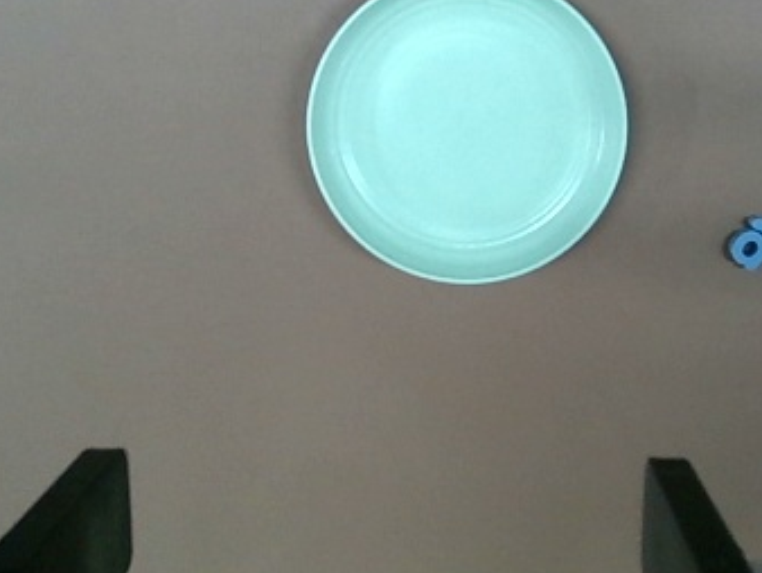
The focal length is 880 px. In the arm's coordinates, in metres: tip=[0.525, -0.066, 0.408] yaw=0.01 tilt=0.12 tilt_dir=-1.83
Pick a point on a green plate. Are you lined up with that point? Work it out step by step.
Green plate: pixel (465, 104)
Spot straight below the gripper: (448, 138)
Error right in the picture ≈ 0.012 m
Error up in the picture ≈ 0.022 m
Picture right, in the arm's axes = (cos(yaw), sin(yaw)) = (cos(0.01), sin(0.01)) = (1.000, 0.010)
Picture up, in the arm's axes = (-sin(yaw), cos(yaw)) = (-0.010, 1.000)
Move = error right * picture right + error up * picture up = 0.012 * (1.000, 0.010) + 0.022 * (-0.010, 1.000) = (0.012, 0.022) m
Target = tip + move = (0.525, -0.066) + (0.012, 0.022) = (0.537, -0.044) m
Distance to move = sqrt(0.012^2 + 0.022^2) = 0.025 m
Lined up (within 0.02 m)? 0.025 >= 0.02, so no
